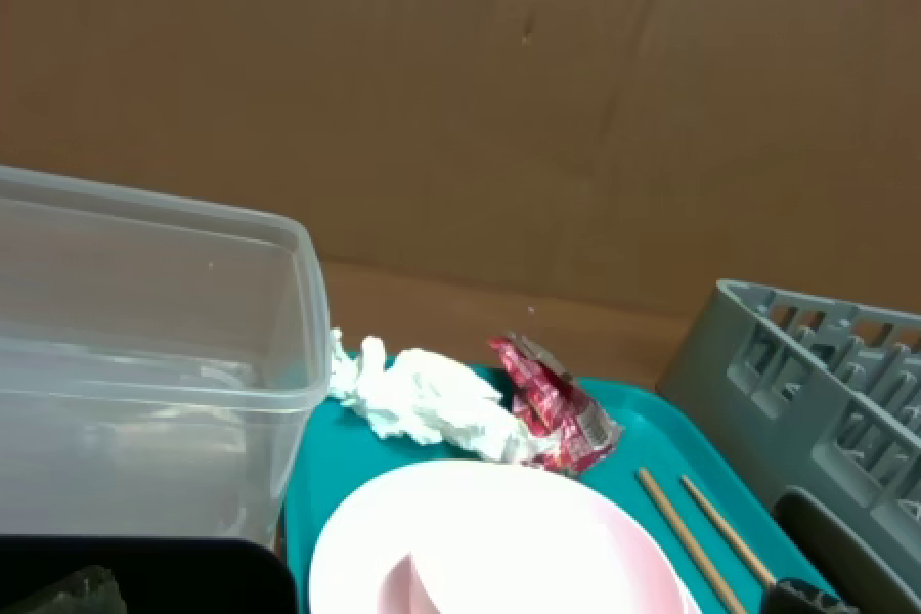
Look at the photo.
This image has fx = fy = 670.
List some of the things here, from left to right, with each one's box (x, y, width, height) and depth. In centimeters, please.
- crumpled white tissue: [330, 327, 229, 136], 41.0 cm
- crumpled red wrapper: [489, 334, 133, 141], 42.7 cm

